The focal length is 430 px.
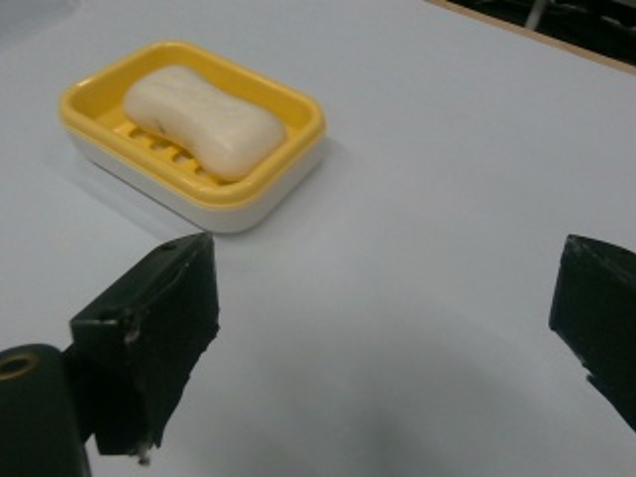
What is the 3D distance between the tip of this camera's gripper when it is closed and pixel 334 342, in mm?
96

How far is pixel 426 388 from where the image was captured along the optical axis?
0.614 ft

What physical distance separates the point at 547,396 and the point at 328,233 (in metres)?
0.131

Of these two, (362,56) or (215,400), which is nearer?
(215,400)

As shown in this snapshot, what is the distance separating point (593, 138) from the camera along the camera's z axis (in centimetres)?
29.9

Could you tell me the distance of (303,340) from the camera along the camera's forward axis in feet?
0.653

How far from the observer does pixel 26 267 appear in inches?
8.53

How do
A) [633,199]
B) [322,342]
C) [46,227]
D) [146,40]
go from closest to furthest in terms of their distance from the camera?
[322,342]
[46,227]
[633,199]
[146,40]

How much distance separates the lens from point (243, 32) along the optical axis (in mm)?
359

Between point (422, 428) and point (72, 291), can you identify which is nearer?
point (422, 428)

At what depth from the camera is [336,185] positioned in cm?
25.9

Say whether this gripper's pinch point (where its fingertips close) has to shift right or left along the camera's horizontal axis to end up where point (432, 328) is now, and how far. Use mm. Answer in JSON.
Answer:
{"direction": "right", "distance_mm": 40}

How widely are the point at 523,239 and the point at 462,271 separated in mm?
47

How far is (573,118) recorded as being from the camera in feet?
1.023

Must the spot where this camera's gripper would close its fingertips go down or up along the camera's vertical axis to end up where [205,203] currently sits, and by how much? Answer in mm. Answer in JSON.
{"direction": "up", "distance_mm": 23}

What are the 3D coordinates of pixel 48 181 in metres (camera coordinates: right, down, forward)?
(-0.151, -0.032, 0.251)

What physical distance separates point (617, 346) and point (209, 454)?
15.0cm

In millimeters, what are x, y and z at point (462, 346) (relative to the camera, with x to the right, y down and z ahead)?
(68, 51, 199)

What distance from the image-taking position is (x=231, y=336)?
19.9 cm

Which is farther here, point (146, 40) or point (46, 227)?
point (146, 40)

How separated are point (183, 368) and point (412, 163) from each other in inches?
8.80

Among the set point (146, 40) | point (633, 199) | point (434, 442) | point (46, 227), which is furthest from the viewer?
point (146, 40)

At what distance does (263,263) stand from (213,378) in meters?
0.062

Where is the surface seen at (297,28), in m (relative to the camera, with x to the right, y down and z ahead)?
(-0.017, -0.178, 0.367)

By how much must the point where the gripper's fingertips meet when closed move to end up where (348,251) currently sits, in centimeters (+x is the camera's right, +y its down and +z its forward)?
(0.2, 0.0, 11.9)

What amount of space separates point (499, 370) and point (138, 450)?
16.9 centimetres

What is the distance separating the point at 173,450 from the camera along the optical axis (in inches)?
6.68
